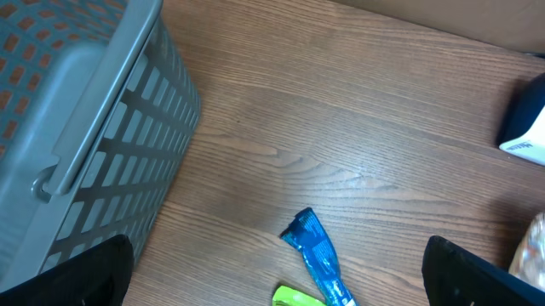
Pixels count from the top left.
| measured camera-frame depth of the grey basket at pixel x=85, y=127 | 14.8 cm |
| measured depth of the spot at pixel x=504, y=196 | 40.8 cm |
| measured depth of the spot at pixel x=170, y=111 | 29.6 cm |
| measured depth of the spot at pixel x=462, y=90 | 42.7 cm |
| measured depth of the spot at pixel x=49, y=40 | 38.7 cm |
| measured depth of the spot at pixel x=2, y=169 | 39.9 cm |
